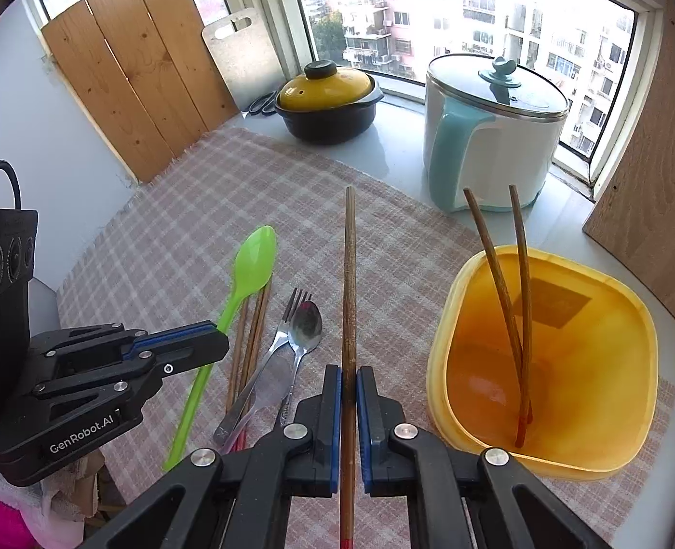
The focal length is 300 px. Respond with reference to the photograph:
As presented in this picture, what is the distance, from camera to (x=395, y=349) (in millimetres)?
269

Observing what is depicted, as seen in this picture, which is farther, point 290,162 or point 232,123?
point 232,123

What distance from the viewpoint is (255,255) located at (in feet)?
0.520

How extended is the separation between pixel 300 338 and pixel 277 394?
0.060 m

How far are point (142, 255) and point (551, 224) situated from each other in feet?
1.962

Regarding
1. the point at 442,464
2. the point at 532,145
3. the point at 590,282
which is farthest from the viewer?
the point at 532,145

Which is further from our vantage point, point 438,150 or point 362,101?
point 362,101

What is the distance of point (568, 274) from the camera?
0.458 feet

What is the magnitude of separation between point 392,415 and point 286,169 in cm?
40.8

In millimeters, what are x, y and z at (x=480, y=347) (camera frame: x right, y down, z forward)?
(135, 67, 249)

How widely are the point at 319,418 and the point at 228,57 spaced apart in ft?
2.206

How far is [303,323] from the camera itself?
29.1 cm

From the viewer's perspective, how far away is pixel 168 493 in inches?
1.84

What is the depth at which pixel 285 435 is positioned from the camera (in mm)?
74

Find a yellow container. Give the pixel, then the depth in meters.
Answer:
(548, 361), 0.216 meters

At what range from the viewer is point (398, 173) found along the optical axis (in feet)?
1.274

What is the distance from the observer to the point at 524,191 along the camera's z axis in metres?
0.290

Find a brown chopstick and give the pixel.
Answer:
(350, 269)

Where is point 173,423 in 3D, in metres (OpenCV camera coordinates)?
(-0.184, 0.162, 0.263)
